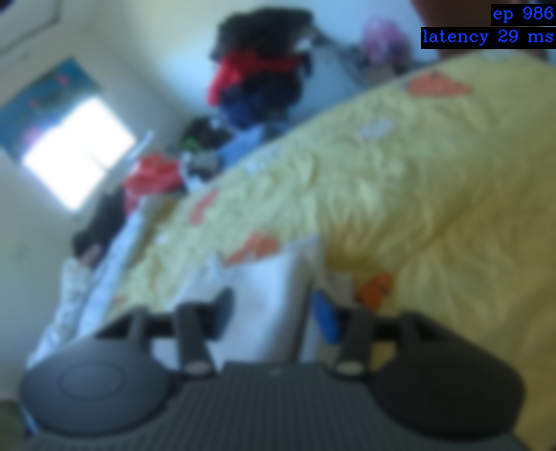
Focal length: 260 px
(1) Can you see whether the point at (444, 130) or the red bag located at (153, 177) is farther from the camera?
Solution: the red bag located at (153, 177)
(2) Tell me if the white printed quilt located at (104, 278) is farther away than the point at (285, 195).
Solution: yes
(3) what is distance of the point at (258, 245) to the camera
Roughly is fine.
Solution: 0.37 m
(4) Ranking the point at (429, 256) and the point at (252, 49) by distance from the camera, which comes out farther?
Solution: the point at (252, 49)
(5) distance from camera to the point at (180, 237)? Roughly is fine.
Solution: 0.60 m
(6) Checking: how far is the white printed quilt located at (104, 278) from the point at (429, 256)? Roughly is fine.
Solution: 0.84 m
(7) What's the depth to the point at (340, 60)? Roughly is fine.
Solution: 1.37 m
